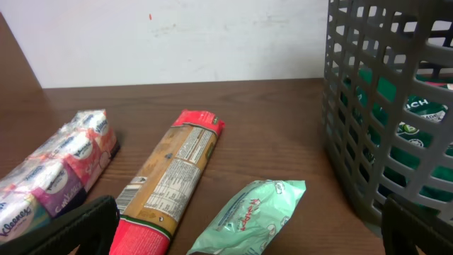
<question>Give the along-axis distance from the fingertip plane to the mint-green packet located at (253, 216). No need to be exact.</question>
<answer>About 0.09 m.</answer>
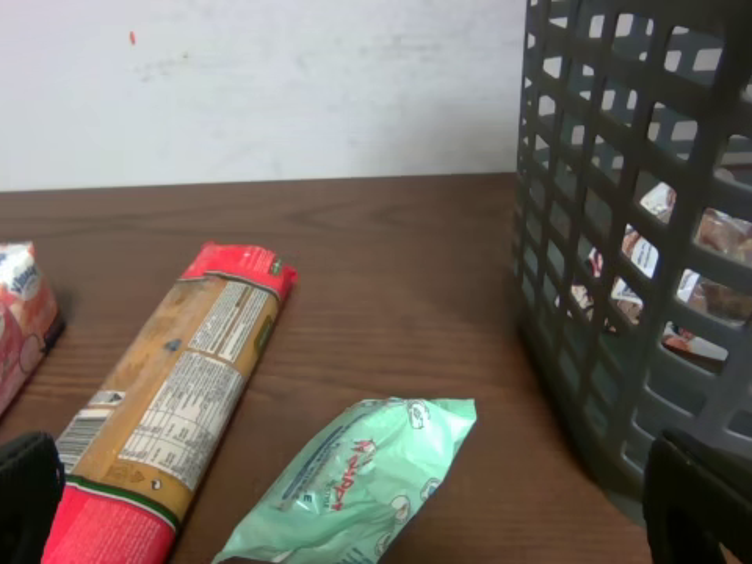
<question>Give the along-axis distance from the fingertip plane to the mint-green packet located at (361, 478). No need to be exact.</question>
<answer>About 0.09 m.</answer>
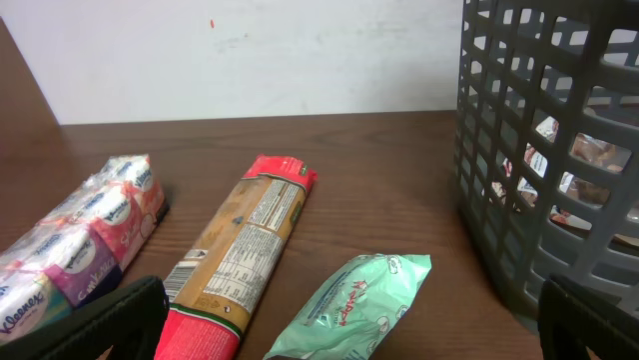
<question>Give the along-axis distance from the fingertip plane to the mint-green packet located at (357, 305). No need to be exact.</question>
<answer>About 0.09 m.</answer>
